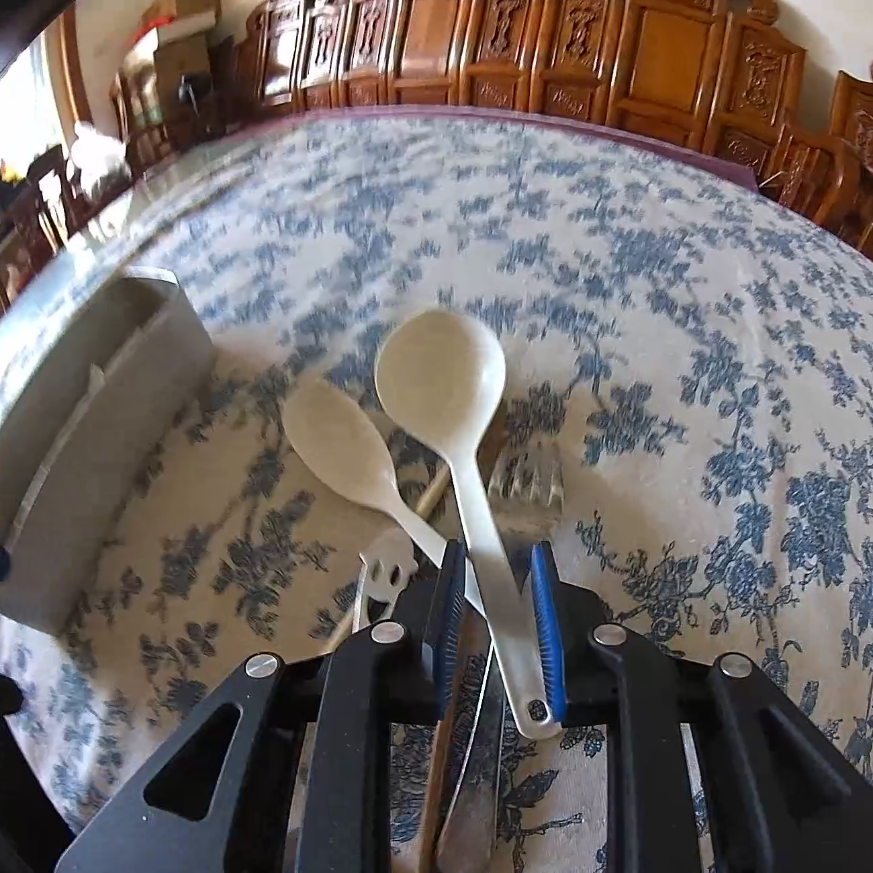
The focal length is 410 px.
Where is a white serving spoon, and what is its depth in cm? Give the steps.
Position in the image: (334, 438)
Opposite edges: (343, 498), (390, 455)
Size in pixels = √((390 − 343)² + (498 − 455)²) = 64 px
Real size ≈ 2.5 cm
Distance = focal length × real size / size in pixels = 410 × 2.5 / 64 = 16.0 cm
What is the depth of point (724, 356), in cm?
20.8
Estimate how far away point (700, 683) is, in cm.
6.6
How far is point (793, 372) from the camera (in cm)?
20.6
